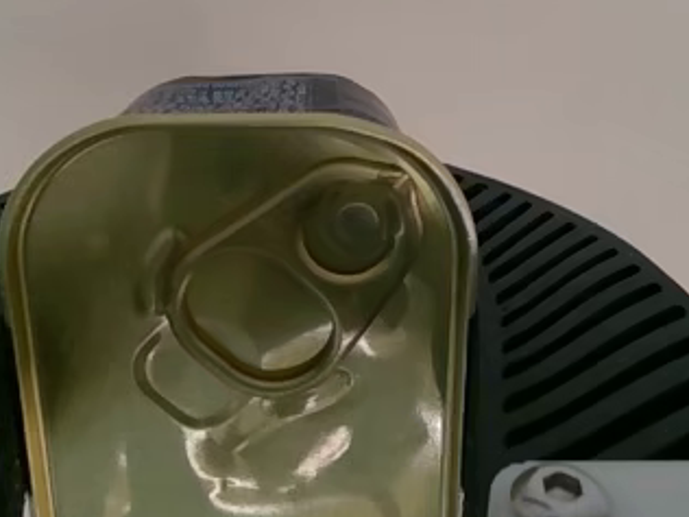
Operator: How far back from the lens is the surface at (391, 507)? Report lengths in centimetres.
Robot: Around 11.2 centimetres.
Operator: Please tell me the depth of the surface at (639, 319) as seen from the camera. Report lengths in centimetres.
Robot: Around 9.5 centimetres.
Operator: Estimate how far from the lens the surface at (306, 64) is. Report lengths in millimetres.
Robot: Around 365 millimetres.
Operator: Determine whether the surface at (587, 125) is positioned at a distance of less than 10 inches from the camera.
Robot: No.
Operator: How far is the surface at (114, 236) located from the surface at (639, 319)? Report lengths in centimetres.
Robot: Around 6.0 centimetres.
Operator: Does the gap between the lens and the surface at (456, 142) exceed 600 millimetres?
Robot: No.
